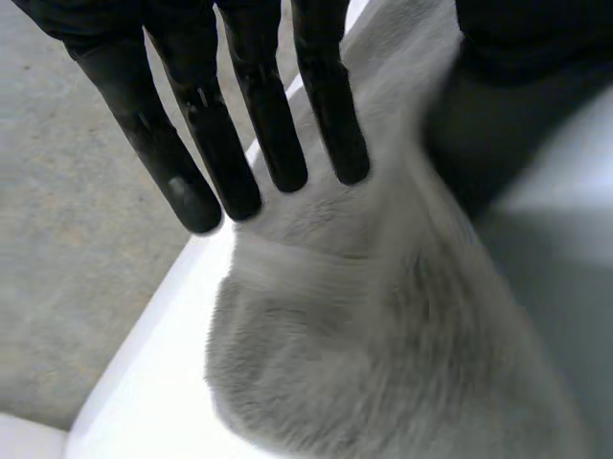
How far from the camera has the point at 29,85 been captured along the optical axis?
52.4 centimetres

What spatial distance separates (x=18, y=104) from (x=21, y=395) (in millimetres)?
418

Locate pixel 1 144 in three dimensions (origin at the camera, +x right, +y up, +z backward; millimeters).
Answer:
(-423, 122, -515)

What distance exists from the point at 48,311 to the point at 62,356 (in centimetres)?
7.3

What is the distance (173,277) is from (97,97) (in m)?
0.30

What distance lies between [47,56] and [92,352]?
442 mm

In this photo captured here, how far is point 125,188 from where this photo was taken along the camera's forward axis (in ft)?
1.93

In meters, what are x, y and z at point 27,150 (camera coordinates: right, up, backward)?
(-0.397, 0.117, -0.528)

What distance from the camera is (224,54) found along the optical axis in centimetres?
63.7

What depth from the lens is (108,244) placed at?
0.58 meters

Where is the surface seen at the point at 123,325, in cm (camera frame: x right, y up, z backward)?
(-29.5, -14.9, -59.7)

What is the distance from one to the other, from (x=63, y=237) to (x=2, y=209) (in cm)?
8.2

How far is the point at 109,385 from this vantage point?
49.6cm

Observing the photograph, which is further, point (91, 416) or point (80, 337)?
point (80, 337)

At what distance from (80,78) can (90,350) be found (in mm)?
412

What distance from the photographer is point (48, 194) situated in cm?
54.3

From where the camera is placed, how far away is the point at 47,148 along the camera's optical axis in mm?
538

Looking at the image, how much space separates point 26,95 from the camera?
0.52 m

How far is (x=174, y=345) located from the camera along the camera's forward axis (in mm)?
360
